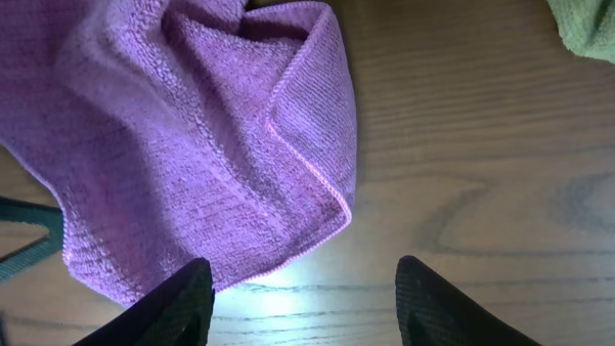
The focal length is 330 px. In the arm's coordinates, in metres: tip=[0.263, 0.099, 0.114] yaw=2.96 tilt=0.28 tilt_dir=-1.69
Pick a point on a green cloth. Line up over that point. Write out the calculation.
Green cloth: at (587, 1)
Spot straight below the gripper: (304, 192)
Offset right in the image ≈ 0.150 m
Offset up in the image ≈ 0.106 m
Image right, in the arm's axes = (cos(yaw), sin(yaw)) = (cos(2.96), sin(2.96)) = (-0.984, 0.181)
Image up, in the arm's axes = (-sin(yaw), cos(yaw)) = (-0.181, -0.984)
Move = offset right · image right + offset up · image up = 0.150 · (-0.984, 0.181) + 0.106 · (-0.181, -0.984) = (-0.167, -0.077) m
New position = tip + move = (0.263, 0.099) + (-0.167, -0.077) = (0.096, 0.022) m
Distance to move = √((-0.167)² + (-0.077)²) = 0.184 m
Lined up before the move (within 0.02 m)? 0.184 ≥ 0.02, so no
